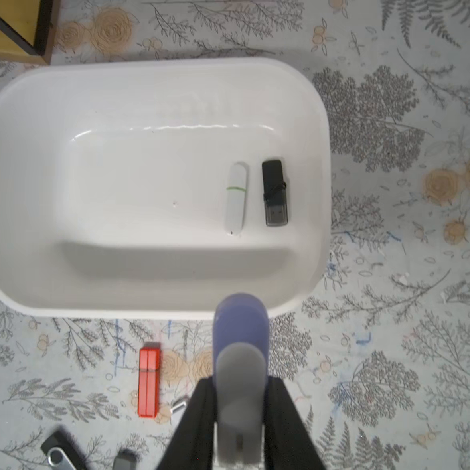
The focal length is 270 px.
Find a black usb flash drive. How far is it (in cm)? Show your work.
Position in the image: (276, 212)
Opposite edges: (273, 159), (276, 225)
Span in the image = sqrt((276 - 273)^2 + (225 - 159)^2) = 66 px
True span ≈ 5.5 cm
Distance from the camera = focal length * true span / span in the image = 270 * 5.5 / 66 = 22.5 cm
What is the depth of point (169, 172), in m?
0.247
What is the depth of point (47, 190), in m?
0.243
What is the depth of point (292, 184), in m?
0.240
